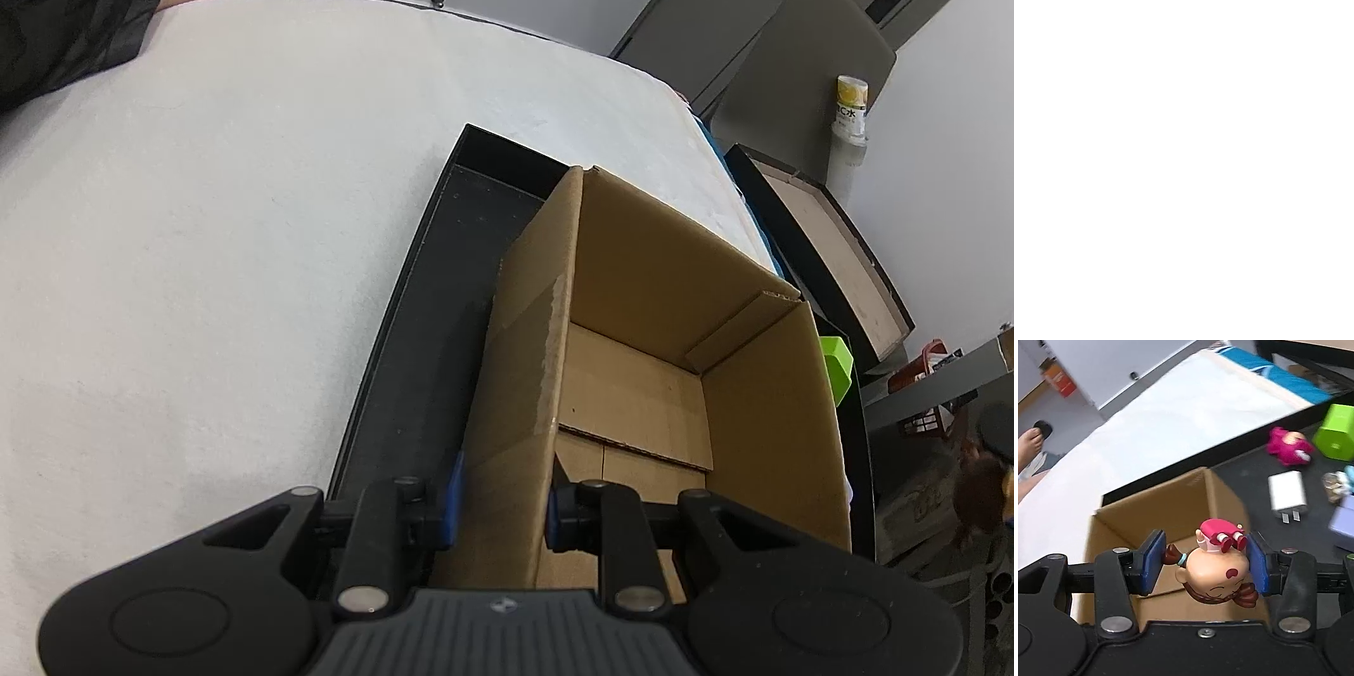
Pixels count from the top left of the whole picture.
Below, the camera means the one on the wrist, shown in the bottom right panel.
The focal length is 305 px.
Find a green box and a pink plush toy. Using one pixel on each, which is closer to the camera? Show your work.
Green box: pixel (1340, 432), depth ≈ 31.6 cm
Pink plush toy: pixel (1290, 446), depth ≈ 35.4 cm
Depths: 31.6 < 35.4
Answer: green box
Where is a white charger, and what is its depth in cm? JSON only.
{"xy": [1287, 497], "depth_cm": 33.0}
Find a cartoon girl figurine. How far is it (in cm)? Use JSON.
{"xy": [1219, 570], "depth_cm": 12.0}
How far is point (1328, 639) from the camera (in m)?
0.050
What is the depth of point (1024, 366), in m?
2.169
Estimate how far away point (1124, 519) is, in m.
0.337
